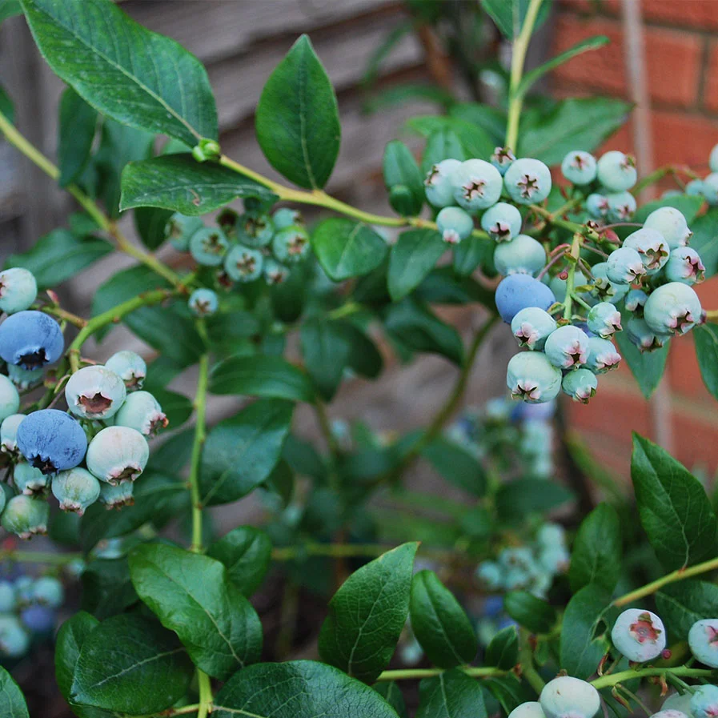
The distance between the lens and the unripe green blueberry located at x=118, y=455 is 24.0 cm.
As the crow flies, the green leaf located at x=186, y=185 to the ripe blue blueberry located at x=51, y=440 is 6.8 cm.
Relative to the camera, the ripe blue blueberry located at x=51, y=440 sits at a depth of 23.6 cm.
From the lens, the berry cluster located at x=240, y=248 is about 29.3 cm away.
